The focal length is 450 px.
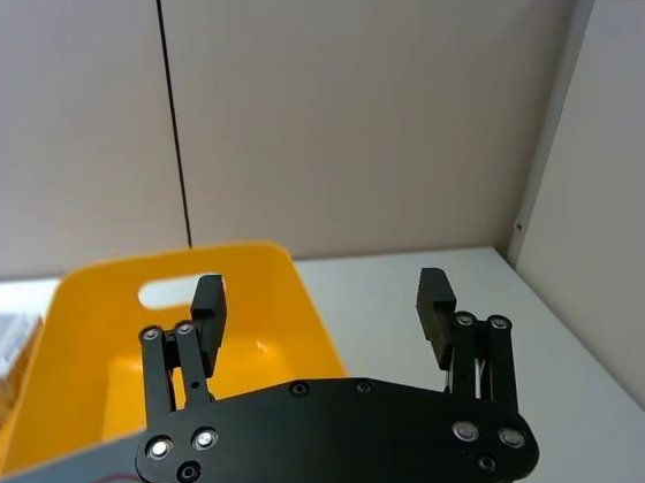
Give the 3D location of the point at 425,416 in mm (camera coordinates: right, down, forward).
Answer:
(25, 43, 111)

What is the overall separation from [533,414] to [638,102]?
0.279m

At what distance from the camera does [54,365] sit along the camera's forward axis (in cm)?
31.9

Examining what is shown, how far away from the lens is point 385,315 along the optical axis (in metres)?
0.501

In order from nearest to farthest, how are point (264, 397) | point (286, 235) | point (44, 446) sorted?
1. point (264, 397)
2. point (44, 446)
3. point (286, 235)

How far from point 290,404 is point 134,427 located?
31.9 cm

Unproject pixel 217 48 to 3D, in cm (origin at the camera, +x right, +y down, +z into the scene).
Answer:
(-9.7, -17.7, 40.8)

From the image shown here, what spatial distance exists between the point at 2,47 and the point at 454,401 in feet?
1.482

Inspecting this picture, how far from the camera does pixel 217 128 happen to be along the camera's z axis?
44.8cm

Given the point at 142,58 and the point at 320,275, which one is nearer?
the point at 142,58

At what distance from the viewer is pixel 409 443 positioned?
0.341 ft

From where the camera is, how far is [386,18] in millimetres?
426

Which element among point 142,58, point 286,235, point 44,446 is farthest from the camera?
point 286,235

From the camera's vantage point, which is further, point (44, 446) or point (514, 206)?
point (514, 206)

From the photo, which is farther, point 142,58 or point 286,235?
point 286,235

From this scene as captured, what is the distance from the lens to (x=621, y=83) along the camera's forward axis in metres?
0.400

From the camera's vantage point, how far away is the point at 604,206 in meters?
0.428

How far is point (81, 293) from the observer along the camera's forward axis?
1.207 ft

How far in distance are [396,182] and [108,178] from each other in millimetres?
318

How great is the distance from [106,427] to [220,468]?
0.331 m

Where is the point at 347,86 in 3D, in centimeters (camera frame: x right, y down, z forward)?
(2.5, -15.7, 45.5)

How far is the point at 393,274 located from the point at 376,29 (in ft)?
0.922

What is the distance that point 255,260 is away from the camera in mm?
411
